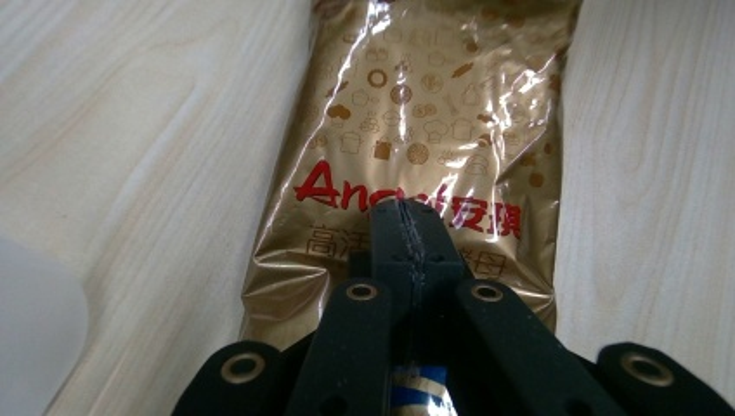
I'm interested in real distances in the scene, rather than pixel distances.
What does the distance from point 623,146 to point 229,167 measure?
5.74 inches

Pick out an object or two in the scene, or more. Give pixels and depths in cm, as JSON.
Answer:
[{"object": "gold snack bag", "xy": [425, 148], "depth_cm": 9.8}]

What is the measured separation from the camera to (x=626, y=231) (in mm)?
132

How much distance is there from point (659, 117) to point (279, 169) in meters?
0.149

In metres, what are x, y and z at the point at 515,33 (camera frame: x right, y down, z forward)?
(0.042, -0.049, 0.106)

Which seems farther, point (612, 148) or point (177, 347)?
point (612, 148)

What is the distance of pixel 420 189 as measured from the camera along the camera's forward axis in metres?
0.098

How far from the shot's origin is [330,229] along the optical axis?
0.095 metres

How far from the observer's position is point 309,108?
98 mm

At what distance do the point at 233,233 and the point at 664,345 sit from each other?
144 mm

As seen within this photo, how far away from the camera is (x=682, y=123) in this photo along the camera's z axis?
147 millimetres

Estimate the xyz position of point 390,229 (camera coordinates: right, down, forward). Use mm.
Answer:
(5, 5, 85)

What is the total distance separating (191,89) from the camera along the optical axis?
138 mm

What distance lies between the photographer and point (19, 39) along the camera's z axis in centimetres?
13.9

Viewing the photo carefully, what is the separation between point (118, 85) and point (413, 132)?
112 mm

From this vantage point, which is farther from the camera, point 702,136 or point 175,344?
point 702,136

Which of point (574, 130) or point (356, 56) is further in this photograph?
point (574, 130)

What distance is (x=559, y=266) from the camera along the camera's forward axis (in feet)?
0.413
